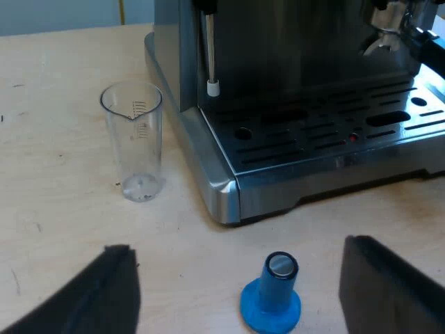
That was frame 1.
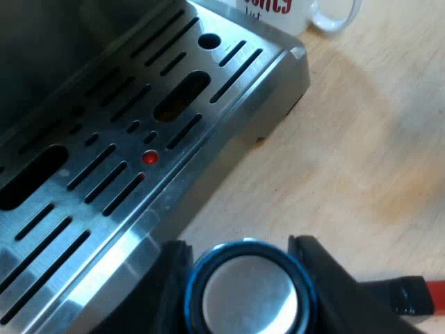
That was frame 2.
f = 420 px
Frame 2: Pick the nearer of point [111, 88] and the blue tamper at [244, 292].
the blue tamper at [244, 292]
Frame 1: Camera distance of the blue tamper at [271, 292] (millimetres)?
about 313 mm
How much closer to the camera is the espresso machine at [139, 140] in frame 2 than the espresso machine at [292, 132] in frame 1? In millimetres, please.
145 mm
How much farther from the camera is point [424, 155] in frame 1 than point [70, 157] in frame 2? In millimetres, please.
163 mm
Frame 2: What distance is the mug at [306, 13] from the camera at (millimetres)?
about 407 mm
